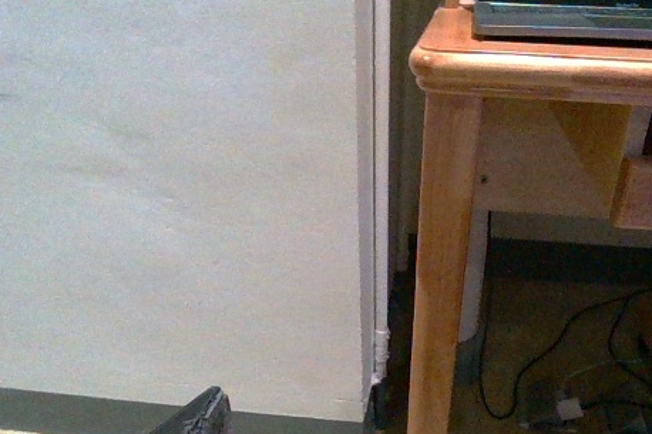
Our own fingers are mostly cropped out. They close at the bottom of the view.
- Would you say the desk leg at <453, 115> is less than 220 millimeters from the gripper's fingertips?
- No.
